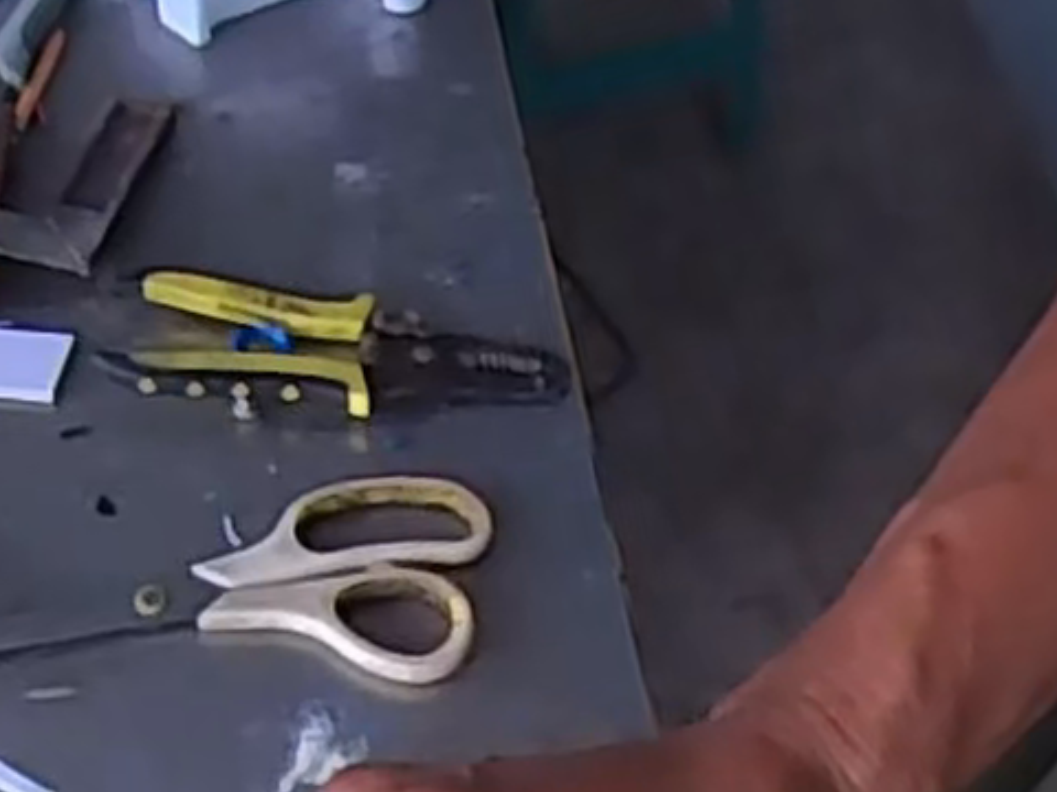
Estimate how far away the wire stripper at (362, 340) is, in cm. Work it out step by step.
Opposite edges: (137, 331), (569, 391)
Actual size ~ 16.6 cm
Size in pixels = sqrt((569 - 137)**2 + (391 - 331)**2) = 436 px
Focal length ~ 1690 px
Distance from the camera = focal length * actual size / size in pixels = 1690 * 16.6 / 436 = 64.3 cm
